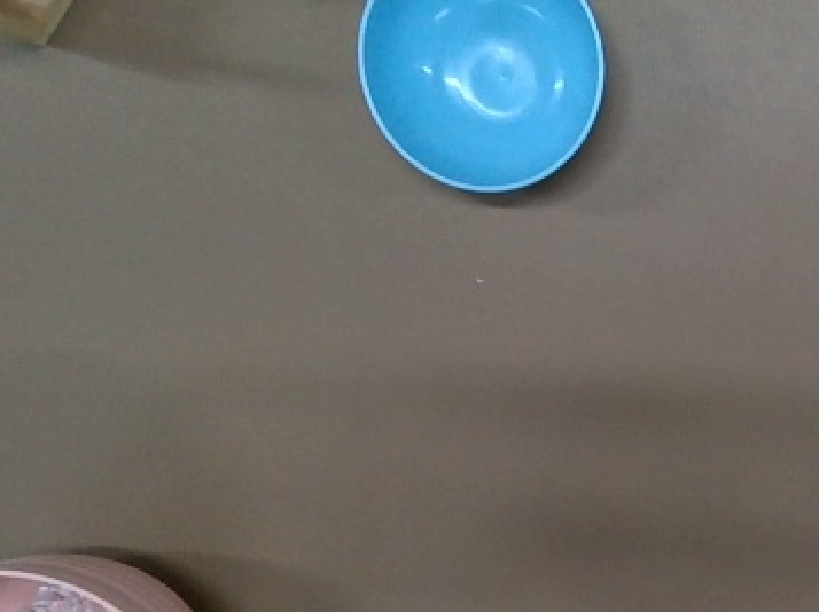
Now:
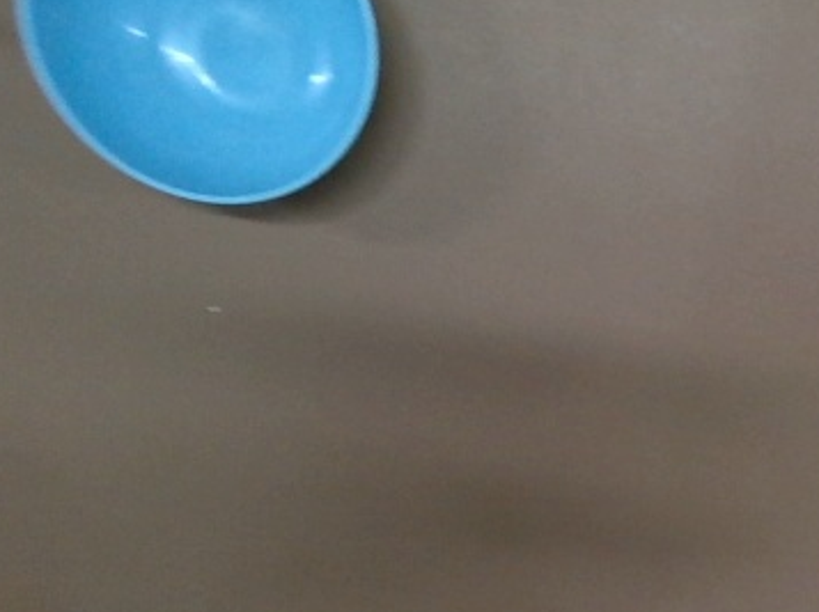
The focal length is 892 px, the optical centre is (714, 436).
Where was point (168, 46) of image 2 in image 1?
[449, 78]
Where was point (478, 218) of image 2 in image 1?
[677, 188]
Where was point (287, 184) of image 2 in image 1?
[534, 175]
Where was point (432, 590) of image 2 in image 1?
[652, 498]
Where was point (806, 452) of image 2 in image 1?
out of view
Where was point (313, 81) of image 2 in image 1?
[551, 93]
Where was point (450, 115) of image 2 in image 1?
[653, 108]
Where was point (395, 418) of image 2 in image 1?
[619, 356]
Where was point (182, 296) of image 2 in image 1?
[457, 270]
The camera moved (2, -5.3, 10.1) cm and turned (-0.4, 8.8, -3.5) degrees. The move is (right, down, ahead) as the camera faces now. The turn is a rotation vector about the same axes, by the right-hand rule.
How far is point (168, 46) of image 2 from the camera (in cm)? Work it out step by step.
Same point in image 1: (449, 78)
Lens distortion: small
With the camera's turn undone = (449, 78) rotated by (0.4, -8.8, 3.5) degrees = (315, 29)
Parallax in x = 315 - 168 = 147 px
Pixels from centre = 315 - 714 = -399 px
Depth = (focal length * move right - pixels from centre * move ahead) / parallax = (892 * 2 - (-399) * 10.1) / 147 = (1784 - (-4029.9)) / 147 = 5813.9 / 147 = 39.6 cm
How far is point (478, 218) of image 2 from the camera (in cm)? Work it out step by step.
Same point in image 1: (677, 188)
Lens distortion: small
With the camera's turn undone = (677, 188) rotated by (0.4, -8.8, 3.5) degrees = (554, 171)
Parallax in x = 554 - 478 = 76 px
Pixels from centre = 554 - 714 = -160 px
Depth = (focal length * move right - pixels from centre * move ahead) / parallax = (892 * 2 - (-160) * 10.1) / 76 = (1784 - (-1616)) / 76 = 3400 / 76 = 44.7 cm
